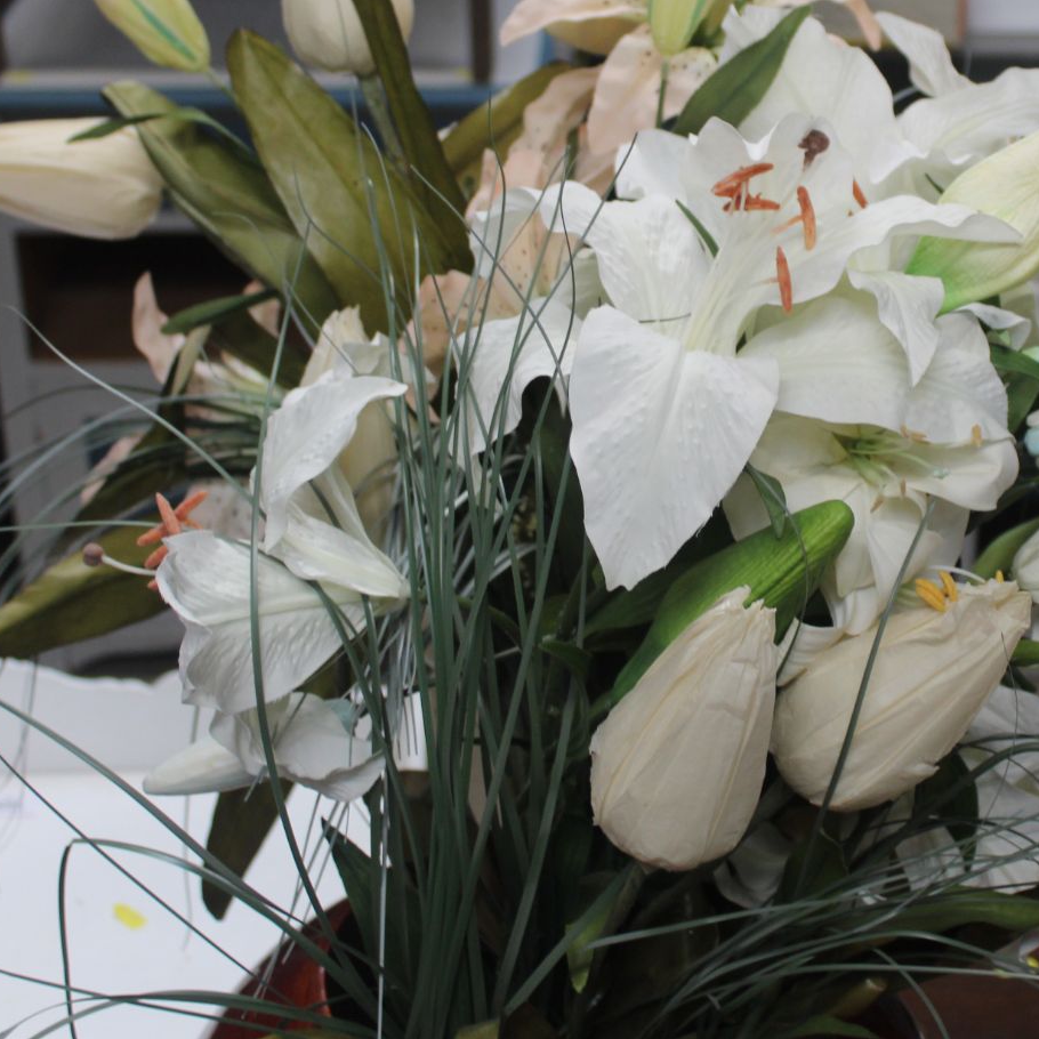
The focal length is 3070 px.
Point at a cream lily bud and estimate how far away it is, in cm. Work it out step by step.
Pixel: (691, 741)
Edges: (642, 861), (743, 592)
Size in the image = √((743 - 642)² + (861 - 592)²) = 287 px
Real size ≈ 8.9 cm
Distance from the camera = focal length × real size / size in the image = 3070 × 8.9 / 287 = 95.2 cm
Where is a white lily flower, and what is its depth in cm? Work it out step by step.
Pixel: (697, 327)
Edges: (592, 546), (815, 129)
Size in the image = √((815 - 592)² + (546 - 129)²) = 473 px
Real size ≈ 15.1 cm
Distance from the camera = focal length × real size / size in the image = 3070 × 15.1 / 473 = 98.0 cm
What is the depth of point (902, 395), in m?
0.983
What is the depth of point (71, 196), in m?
1.101
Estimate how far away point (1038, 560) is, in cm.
101.5
